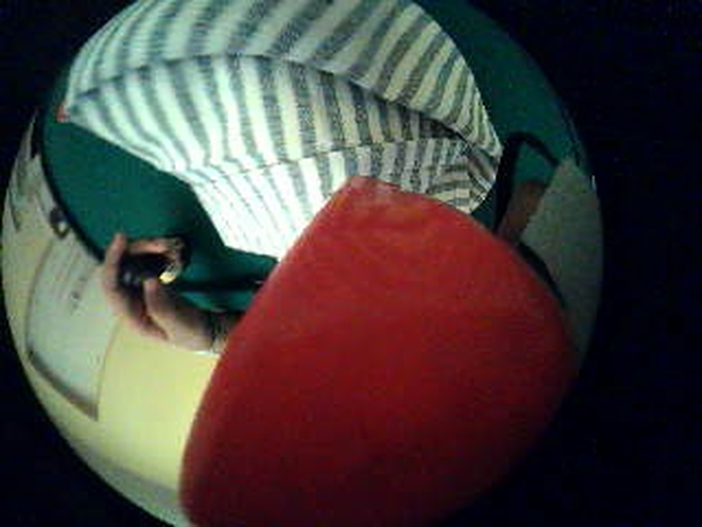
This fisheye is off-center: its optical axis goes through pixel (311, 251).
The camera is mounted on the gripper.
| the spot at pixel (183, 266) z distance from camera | 21 centimetres |
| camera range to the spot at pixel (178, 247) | 19 centimetres |
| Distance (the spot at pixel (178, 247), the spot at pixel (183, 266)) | 3 centimetres |
